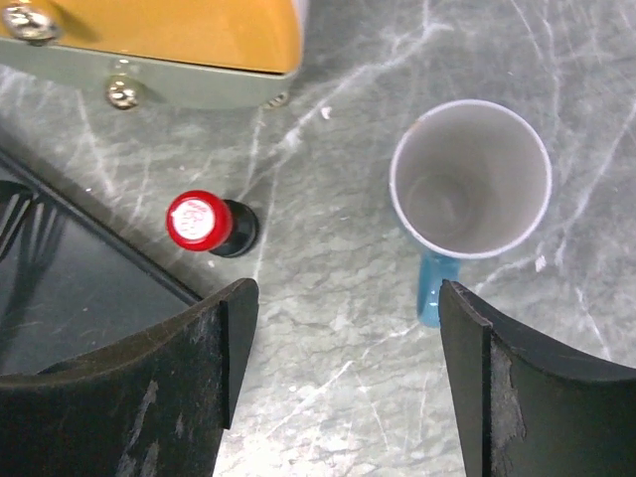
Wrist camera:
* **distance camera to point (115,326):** 32.9 centimetres
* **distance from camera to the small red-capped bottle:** 25.1 centimetres
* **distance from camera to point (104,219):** 33.7 centimetres
